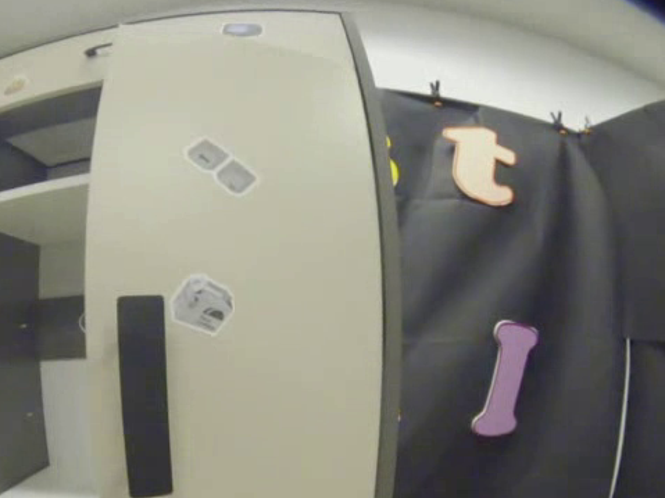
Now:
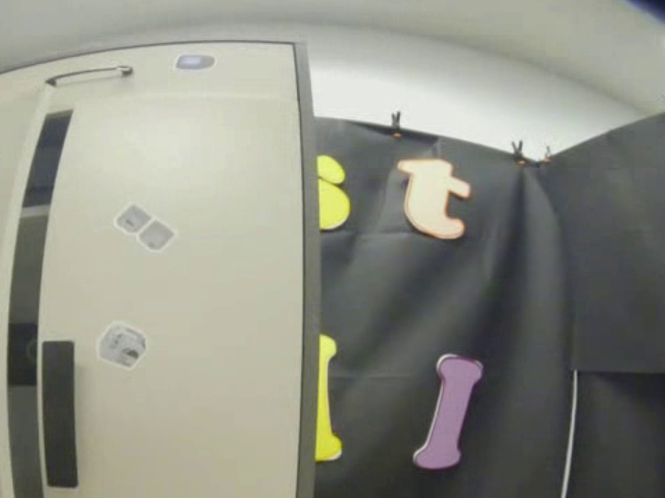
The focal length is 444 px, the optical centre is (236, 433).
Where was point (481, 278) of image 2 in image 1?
[532, 244]
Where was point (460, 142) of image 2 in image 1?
[501, 111]
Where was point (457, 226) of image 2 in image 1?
[506, 193]
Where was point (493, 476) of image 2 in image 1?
[547, 445]
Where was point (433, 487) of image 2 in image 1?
[490, 455]
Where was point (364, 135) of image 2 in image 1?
[405, 103]
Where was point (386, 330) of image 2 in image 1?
[441, 296]
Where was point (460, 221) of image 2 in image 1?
[508, 188]
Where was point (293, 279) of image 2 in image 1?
[369, 234]
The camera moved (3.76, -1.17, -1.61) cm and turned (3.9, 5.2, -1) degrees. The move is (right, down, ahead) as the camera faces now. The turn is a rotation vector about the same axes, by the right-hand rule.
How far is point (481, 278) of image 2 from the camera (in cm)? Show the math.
Match in image 1: (532, 244)
Lens distortion: too large to triangulate
Depth by eye ≈ 85.0 cm
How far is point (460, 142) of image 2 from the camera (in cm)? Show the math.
Match in image 1: (501, 111)
Lens distortion: too large to triangulate
Depth by eye ≈ 80.0 cm
